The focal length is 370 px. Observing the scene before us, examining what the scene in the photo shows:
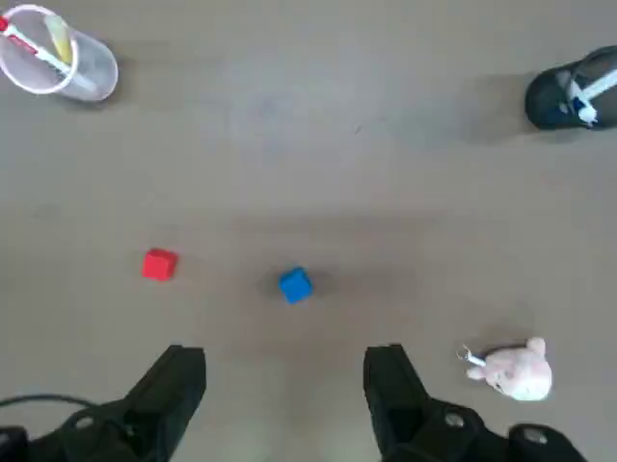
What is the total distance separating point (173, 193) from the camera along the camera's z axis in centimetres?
54.1

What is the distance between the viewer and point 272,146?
0.528m

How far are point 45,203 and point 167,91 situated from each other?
247 millimetres

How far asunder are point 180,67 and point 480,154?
17.21 inches

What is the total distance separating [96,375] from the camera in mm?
603

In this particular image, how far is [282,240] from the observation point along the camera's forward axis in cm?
55.5

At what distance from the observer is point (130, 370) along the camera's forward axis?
23.64 inches

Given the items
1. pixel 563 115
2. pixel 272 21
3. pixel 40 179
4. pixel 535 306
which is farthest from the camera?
pixel 535 306

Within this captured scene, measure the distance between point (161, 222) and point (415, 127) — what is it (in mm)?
392

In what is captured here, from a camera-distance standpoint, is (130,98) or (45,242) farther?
(45,242)

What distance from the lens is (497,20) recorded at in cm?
49.6

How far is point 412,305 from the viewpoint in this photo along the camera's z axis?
579 millimetres

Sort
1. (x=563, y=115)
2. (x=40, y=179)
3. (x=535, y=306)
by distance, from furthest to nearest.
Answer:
(x=535, y=306)
(x=40, y=179)
(x=563, y=115)

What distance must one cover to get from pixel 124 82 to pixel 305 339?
0.458 meters

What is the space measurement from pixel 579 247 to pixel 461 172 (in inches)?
8.74

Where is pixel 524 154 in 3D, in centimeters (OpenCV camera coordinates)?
(30.7, -11.6, 53.3)

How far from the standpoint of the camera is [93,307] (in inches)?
22.75

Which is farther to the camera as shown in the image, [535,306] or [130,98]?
[535,306]

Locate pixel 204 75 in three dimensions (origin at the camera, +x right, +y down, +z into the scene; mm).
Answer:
(-146, -219, 509)

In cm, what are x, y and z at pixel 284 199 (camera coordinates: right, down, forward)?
(-3.9, -5.1, 54.2)

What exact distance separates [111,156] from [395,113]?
0.409 m

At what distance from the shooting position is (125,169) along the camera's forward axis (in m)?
0.534

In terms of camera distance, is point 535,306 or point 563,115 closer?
point 563,115
